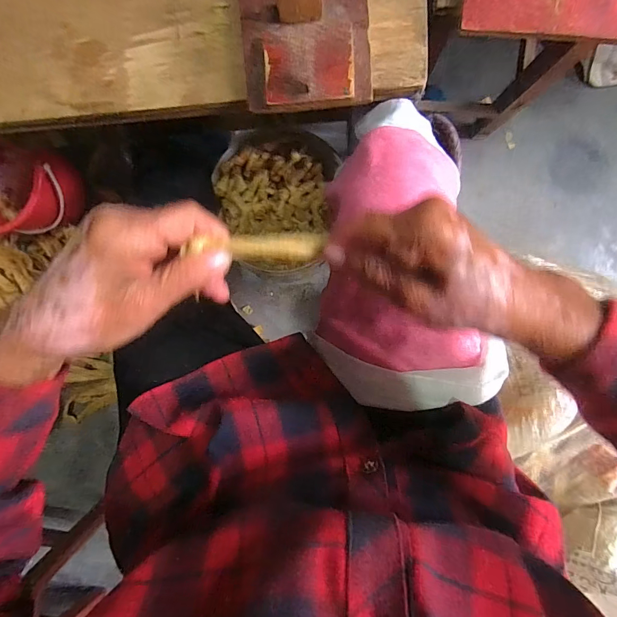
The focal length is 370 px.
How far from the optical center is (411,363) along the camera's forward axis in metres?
0.34

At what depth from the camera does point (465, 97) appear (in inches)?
30.58

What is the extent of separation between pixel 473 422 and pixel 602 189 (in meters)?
0.79

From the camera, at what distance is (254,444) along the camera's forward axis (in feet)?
1.10

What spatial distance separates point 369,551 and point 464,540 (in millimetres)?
65

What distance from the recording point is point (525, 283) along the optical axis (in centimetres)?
18.9

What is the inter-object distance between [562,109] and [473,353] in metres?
0.74

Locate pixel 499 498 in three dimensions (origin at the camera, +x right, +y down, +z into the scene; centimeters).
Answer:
(16.1, 16.1, 31.2)

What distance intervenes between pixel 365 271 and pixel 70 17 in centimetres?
42.4

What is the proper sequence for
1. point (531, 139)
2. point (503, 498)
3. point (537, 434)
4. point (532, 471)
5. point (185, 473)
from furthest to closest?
point (531, 139) → point (532, 471) → point (537, 434) → point (185, 473) → point (503, 498)

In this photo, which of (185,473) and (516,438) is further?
(516,438)

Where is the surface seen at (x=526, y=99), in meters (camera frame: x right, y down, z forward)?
(0.346, -0.332, 0.585)

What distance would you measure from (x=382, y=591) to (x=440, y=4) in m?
0.50

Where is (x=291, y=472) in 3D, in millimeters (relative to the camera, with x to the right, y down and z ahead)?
(-14, 140, 315)

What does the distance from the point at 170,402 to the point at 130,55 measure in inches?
13.83

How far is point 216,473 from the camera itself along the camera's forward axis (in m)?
0.31

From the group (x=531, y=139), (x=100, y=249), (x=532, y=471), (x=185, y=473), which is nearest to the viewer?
(x=100, y=249)

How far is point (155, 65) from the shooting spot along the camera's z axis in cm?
37.0

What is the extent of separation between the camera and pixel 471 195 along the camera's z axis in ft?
2.66

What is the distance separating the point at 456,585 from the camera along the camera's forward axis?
0.674 ft

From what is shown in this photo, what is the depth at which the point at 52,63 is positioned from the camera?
0.38 meters

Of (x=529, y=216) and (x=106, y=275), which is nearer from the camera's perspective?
(x=106, y=275)

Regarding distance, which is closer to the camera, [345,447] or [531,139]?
[345,447]
